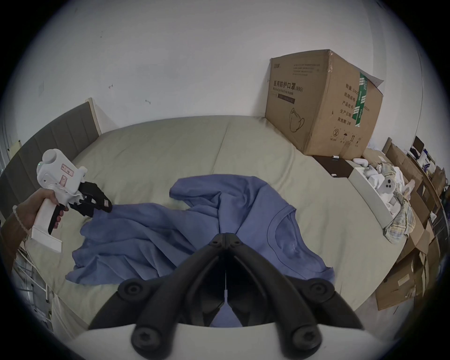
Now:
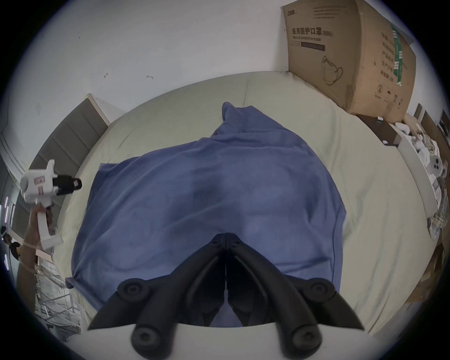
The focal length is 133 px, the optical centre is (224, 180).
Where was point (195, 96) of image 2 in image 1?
[183, 130]
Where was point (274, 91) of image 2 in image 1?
[246, 136]
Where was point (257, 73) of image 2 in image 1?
[237, 118]
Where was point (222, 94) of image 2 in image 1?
[206, 133]
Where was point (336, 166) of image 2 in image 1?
[281, 192]
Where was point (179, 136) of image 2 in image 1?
[169, 162]
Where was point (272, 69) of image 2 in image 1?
[251, 114]
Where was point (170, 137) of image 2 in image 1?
[162, 161]
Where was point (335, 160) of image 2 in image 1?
[281, 188]
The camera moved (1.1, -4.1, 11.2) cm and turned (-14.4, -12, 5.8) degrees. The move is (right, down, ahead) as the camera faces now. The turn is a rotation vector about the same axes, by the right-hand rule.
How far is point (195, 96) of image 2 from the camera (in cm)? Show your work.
In image 1: (183, 130)
Lens distortion: too large to triangulate
Depth by eye ≈ 51.9 cm
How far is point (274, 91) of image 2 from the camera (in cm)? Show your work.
In image 1: (246, 136)
Lens distortion: too large to triangulate
Depth by eye ≈ 41.0 cm
